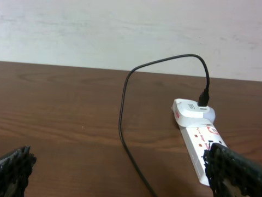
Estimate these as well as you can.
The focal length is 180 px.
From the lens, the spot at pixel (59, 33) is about 544 millimetres away.
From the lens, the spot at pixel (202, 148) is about 309 millimetres away.
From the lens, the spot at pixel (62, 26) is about 533 millimetres away.
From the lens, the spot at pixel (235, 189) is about 73 millimetres away.
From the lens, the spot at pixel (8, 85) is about 461 millimetres away.
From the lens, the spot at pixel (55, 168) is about 265 millimetres away.
